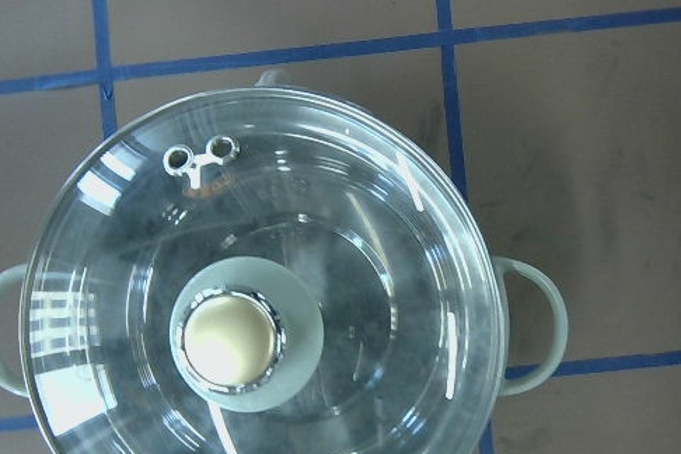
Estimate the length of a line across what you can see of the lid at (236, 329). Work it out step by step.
Physical size ≈ 24.2 cm
Opposite edges: (24, 343), (502, 313)
Size in the image = √((502 - 24)² + (343 - 313)²) = 479 px
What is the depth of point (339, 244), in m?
0.413
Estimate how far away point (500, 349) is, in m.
0.323
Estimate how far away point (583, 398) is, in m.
0.458
